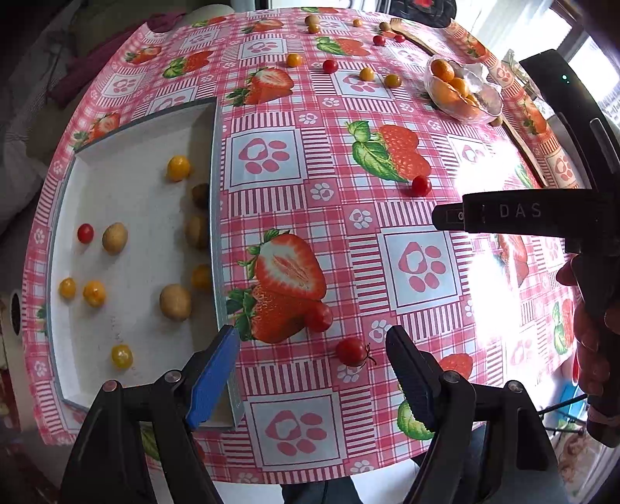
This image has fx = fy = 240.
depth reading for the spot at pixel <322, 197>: 0.201m
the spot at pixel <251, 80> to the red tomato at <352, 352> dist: 0.324m
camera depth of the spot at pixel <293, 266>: 0.187m
